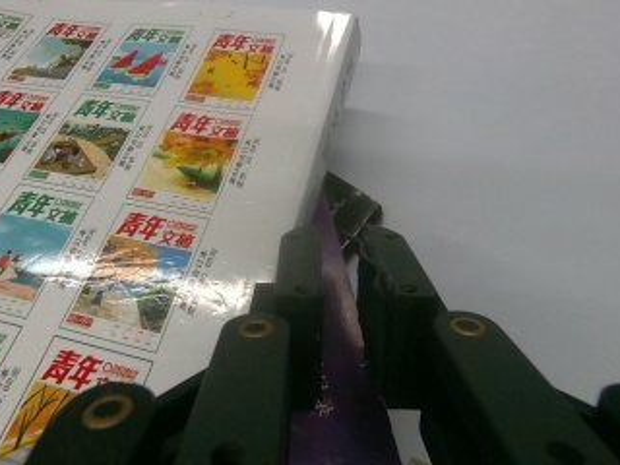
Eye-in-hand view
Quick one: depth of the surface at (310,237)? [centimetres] approx. 9.2 centimetres
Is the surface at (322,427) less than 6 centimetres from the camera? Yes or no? no
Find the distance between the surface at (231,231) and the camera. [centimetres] approx. 9.8 centimetres
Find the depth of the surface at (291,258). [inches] approx. 3.3 inches
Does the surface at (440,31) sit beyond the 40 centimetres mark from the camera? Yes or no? no
